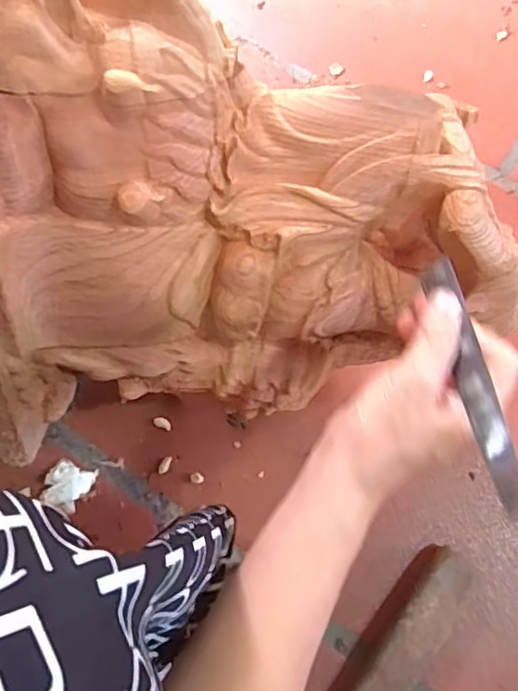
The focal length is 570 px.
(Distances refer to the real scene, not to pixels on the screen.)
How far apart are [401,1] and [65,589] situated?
849mm

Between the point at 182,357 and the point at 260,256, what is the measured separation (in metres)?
0.124

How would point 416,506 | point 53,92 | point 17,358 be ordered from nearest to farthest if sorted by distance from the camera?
point 53,92 < point 17,358 < point 416,506

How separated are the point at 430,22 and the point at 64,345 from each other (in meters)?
0.661

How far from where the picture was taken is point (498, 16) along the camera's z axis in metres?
0.732

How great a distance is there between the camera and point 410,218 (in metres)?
0.352

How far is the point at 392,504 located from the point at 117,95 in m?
0.446

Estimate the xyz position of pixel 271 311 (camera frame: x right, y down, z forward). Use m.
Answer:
(0.008, -0.024, 0.386)

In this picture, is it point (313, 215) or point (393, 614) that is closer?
point (313, 215)

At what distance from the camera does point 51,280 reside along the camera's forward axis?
342mm

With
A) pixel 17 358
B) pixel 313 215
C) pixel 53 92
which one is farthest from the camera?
pixel 17 358

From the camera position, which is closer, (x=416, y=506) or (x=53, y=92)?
(x=53, y=92)

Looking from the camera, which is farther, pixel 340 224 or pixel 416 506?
pixel 416 506

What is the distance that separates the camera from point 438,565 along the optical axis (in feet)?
1.679

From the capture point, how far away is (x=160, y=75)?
0.269 meters

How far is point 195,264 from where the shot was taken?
1.147 ft

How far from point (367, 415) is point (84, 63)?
221mm

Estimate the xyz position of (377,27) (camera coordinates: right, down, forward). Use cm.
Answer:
(16.1, -43.3, 73.7)

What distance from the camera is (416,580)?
0.517 m

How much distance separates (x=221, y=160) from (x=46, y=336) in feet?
0.560

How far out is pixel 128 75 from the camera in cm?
26.2

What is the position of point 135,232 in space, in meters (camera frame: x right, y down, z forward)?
(-0.069, -0.065, 0.322)

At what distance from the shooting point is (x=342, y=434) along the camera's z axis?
29.7 cm
